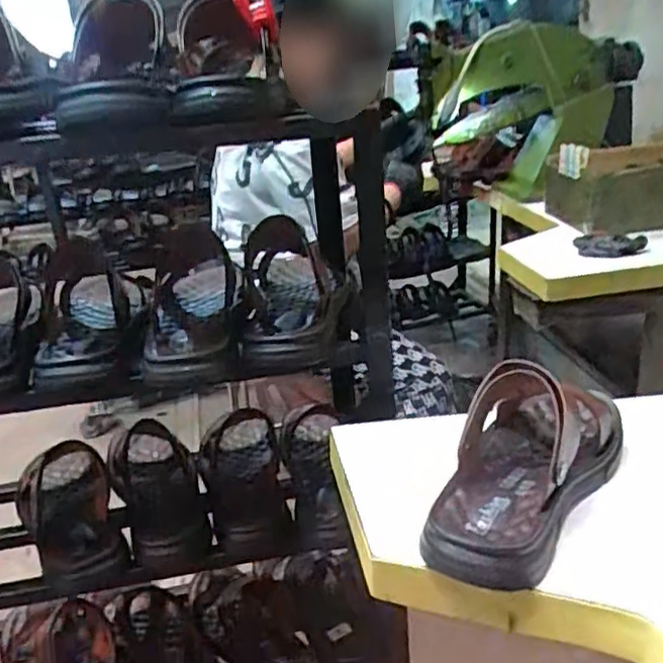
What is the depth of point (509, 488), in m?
0.464
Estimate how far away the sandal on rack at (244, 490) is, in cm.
82.4
